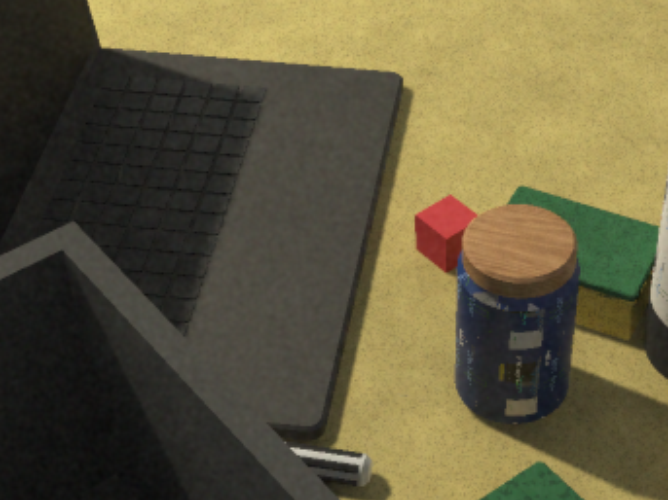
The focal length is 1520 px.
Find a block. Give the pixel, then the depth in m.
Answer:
[443,232], 0.924 m

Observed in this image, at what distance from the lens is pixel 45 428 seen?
780 millimetres

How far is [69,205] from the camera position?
980mm

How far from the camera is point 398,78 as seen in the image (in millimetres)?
1064

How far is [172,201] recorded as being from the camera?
38.52 inches

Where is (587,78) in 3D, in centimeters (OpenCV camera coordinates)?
(18.0, -12.2, 107.7)

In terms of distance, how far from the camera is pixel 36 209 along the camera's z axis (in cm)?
98.0

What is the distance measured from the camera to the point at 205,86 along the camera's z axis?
3.490ft

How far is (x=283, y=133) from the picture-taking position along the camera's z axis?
1.026 metres

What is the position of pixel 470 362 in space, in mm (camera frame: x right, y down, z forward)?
(74, 61, 825)

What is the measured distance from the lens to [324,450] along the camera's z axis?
818mm

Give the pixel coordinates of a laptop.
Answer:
(108, 141)
